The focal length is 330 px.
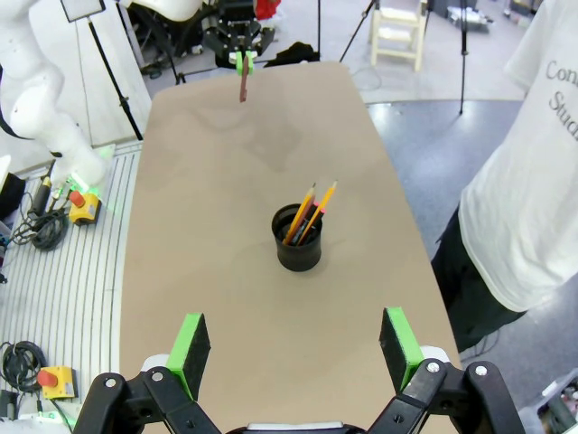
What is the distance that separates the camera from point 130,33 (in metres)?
2.57

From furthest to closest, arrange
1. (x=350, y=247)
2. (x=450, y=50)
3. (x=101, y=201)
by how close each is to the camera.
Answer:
(x=450, y=50) → (x=101, y=201) → (x=350, y=247)

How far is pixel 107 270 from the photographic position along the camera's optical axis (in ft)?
2.51

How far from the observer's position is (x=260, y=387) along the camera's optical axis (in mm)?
487

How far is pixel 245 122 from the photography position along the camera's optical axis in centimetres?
81.4

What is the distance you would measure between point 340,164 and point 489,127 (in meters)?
2.05

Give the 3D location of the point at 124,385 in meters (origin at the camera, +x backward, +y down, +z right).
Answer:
(-0.086, 0.051, -0.052)

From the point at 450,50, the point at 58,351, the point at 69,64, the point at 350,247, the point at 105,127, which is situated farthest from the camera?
the point at 450,50

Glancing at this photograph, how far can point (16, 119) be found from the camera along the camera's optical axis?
0.57 m

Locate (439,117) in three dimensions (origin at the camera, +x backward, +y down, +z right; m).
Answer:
(-2.159, -0.794, 1.113)

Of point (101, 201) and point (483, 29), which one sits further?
point (483, 29)

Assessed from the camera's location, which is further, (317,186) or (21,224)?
(21,224)

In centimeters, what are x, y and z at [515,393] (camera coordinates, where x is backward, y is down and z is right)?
(-114.4, 80.9, 108.4)

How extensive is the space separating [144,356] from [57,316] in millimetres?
405

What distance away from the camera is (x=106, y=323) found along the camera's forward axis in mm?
693

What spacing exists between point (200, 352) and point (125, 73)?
2141 millimetres

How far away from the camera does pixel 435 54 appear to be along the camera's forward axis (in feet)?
8.70

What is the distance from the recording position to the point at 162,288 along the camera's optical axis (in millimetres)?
587

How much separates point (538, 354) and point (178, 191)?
176.6 cm

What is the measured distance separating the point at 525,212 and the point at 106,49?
203.7 cm

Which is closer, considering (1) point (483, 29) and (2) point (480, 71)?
(2) point (480, 71)

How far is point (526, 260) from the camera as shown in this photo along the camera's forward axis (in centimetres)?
53.1

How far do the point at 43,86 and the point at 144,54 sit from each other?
291.3cm
